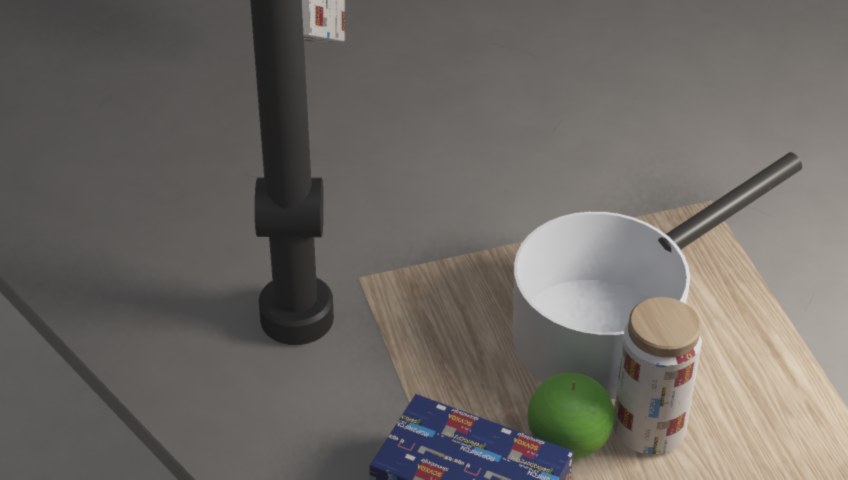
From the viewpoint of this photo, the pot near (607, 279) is 1.75 m away.
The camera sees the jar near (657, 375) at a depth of 1.50 m.
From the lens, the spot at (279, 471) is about 1.57 m away.
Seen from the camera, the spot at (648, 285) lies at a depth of 1.72 m.
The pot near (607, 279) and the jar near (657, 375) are 0.26 m apart.
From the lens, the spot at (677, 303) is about 1.52 m away.
